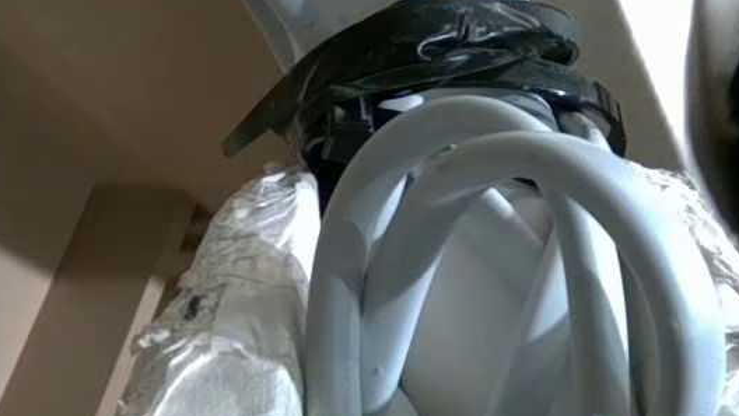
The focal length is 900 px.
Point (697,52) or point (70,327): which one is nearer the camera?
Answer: point (697,52)
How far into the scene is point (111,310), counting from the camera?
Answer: 76.4 cm
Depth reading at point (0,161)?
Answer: 76.3 cm
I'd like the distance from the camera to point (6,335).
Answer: 76.3 cm
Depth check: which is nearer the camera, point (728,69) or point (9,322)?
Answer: point (728,69)
